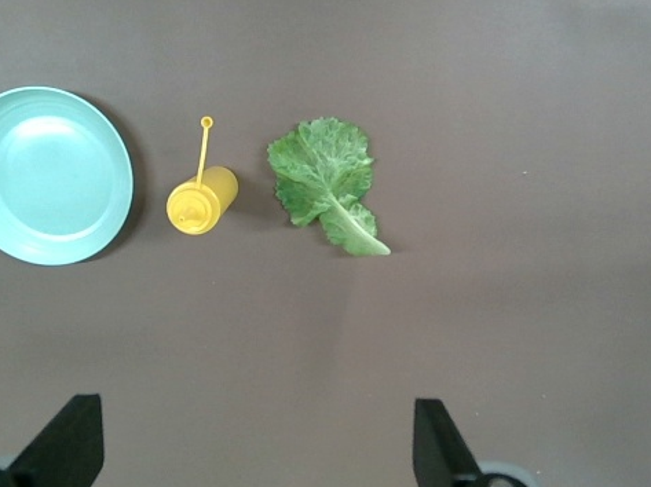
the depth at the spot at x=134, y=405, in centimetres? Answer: 66.6 centimetres
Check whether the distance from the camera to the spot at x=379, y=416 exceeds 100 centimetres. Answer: no
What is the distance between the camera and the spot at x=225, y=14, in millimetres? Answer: 559 millimetres
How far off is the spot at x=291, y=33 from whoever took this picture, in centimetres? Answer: 56.7 centimetres
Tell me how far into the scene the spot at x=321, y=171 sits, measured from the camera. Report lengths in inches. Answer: 23.1 inches
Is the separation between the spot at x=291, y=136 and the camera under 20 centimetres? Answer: no
